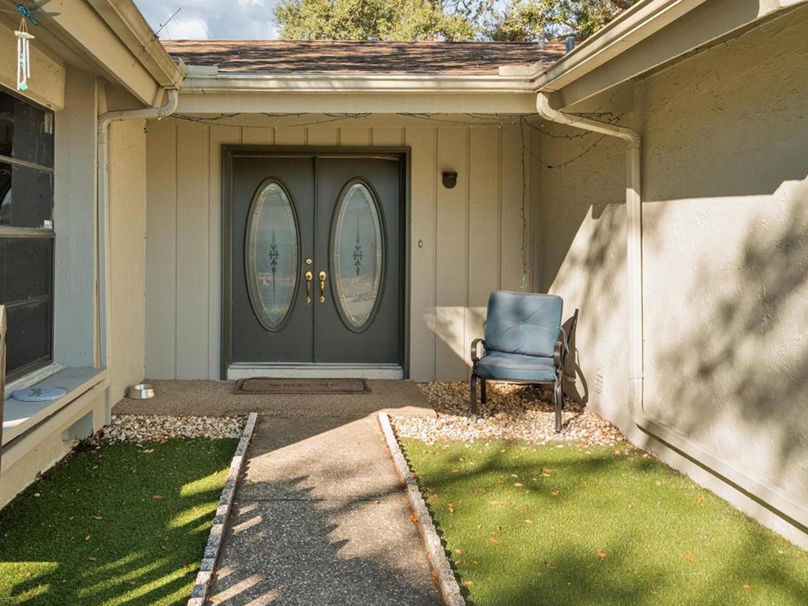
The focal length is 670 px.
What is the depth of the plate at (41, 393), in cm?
439.0
